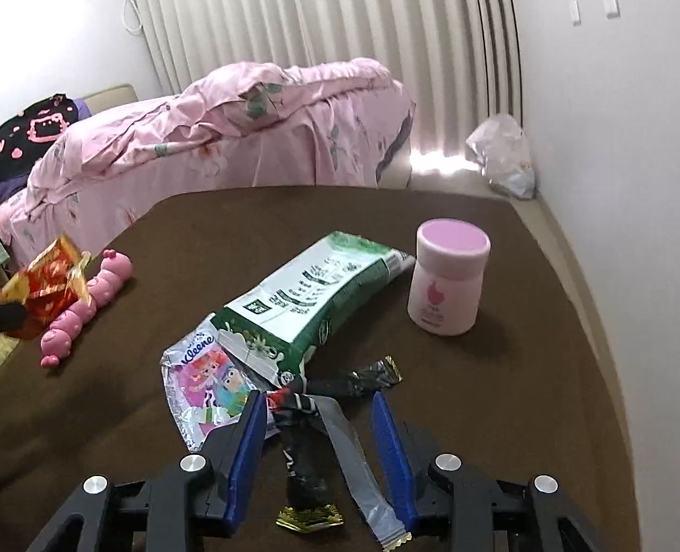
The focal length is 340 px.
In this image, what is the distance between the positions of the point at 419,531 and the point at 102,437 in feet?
0.663

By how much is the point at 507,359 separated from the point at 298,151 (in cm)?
46.7

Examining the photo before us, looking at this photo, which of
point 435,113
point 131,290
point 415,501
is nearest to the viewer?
point 415,501

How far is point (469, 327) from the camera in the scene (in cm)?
22.8

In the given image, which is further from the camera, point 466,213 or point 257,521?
point 466,213

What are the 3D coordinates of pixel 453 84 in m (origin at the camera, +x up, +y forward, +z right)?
(1.235, 1.804, 0.729)

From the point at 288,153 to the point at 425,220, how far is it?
0.908 feet

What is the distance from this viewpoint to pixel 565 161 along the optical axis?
3.658 feet

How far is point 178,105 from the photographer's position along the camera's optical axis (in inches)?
21.17

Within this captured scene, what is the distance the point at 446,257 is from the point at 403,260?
75 mm

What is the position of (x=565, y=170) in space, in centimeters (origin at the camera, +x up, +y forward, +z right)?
(46.6, 111.6, 93.4)

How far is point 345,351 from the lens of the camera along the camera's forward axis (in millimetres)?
218

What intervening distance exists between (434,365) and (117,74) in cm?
303.4

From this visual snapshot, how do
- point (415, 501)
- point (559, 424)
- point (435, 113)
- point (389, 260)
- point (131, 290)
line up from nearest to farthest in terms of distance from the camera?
point (415, 501) < point (559, 424) < point (389, 260) < point (131, 290) < point (435, 113)

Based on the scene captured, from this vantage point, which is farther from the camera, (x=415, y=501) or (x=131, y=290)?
(x=131, y=290)

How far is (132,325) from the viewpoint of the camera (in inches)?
9.76

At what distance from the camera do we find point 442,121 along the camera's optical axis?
1.972m

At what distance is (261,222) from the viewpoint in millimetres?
390

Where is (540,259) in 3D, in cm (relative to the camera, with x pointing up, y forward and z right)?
(2.3, 31.0, 21.2)

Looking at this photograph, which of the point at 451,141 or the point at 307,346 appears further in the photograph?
the point at 451,141

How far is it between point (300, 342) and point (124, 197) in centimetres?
72.3

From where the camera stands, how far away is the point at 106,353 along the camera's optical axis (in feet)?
0.723

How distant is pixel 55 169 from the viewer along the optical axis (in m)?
0.705
